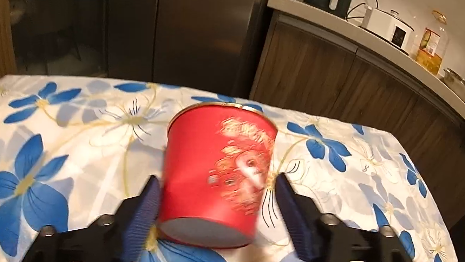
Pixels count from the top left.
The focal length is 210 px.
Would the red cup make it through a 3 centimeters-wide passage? no
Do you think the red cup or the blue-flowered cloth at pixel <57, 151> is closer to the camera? red cup
